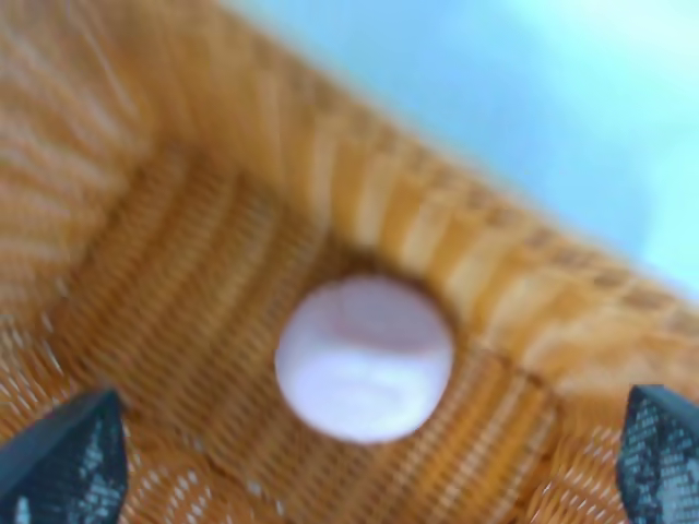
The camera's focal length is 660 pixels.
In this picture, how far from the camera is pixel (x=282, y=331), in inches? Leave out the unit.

10.9

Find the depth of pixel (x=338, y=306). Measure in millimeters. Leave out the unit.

261

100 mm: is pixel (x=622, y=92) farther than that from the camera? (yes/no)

Yes

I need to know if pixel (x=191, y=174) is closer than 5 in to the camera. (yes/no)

No

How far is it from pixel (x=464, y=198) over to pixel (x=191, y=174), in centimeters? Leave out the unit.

13.2

